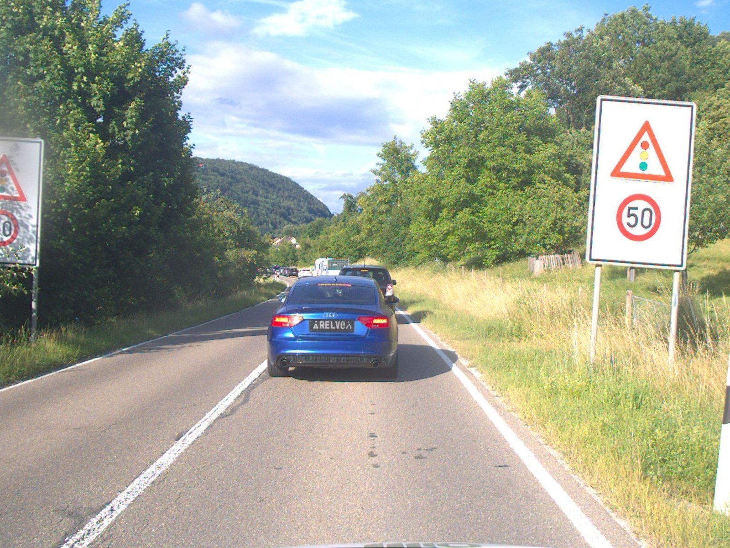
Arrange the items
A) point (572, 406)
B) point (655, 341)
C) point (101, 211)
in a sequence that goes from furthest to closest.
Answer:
1. point (101, 211)
2. point (655, 341)
3. point (572, 406)

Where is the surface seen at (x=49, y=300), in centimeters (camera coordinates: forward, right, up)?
(1572, -666, -54)

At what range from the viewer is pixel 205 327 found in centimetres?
1872

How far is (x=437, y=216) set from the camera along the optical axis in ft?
160

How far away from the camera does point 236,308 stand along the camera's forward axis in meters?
26.8

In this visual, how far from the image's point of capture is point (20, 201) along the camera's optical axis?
1219cm

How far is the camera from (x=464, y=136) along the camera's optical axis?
4820 centimetres

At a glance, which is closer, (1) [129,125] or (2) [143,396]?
(2) [143,396]

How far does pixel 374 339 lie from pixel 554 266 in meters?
28.7

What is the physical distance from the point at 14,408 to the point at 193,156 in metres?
13.7

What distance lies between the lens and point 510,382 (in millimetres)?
9542

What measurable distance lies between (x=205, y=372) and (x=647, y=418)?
6315 millimetres

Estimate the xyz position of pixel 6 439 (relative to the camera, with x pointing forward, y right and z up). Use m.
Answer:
(6.47, -3.11, -1.37)

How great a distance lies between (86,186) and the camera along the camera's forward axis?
15.4m

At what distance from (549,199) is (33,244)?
29.8 metres

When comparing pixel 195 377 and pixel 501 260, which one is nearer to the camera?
pixel 195 377

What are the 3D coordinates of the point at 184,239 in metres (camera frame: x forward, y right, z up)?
(24.51, -5.97, 1.09)

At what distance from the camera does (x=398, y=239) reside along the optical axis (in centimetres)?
7121

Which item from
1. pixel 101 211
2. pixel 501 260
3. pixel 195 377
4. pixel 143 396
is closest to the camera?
pixel 143 396

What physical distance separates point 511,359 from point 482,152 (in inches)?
1391

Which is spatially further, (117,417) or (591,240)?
(591,240)

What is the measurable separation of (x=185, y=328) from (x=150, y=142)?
4.53m

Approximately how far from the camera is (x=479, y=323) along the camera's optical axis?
17.9 metres
